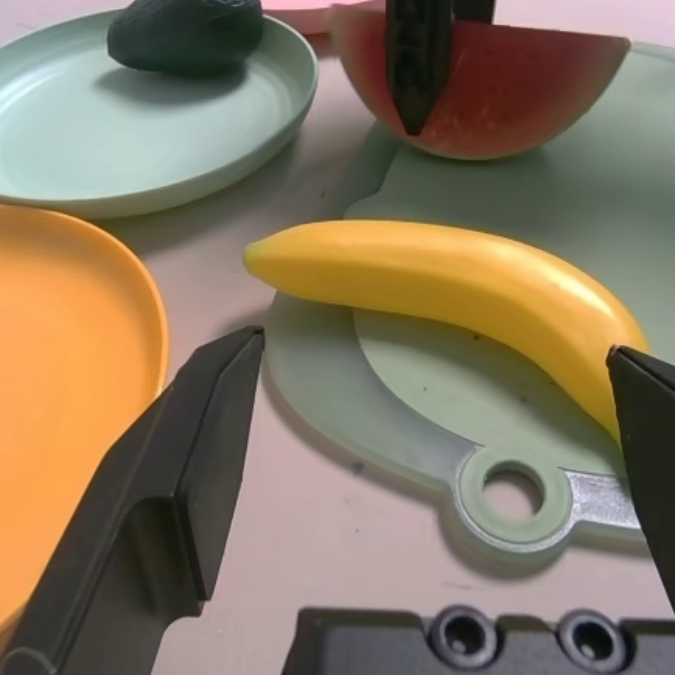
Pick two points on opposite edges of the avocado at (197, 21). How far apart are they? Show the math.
True size ≈ 8.7 cm
Endpoints: (112, 21), (263, 21)
Size in the image = 263 - 112 = 151 px
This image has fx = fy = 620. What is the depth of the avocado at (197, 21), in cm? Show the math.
Distance from the camera = focal length × true size / size in the image = 620 × 8.7 / 151 = 35.7 cm
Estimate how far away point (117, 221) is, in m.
0.289
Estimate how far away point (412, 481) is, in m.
0.202
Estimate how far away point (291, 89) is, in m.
0.350
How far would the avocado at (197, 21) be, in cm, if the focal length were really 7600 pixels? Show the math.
Distance from the camera = focal length × true size / size in the image = 7600 × 8.7 / 151 = 437.9 cm
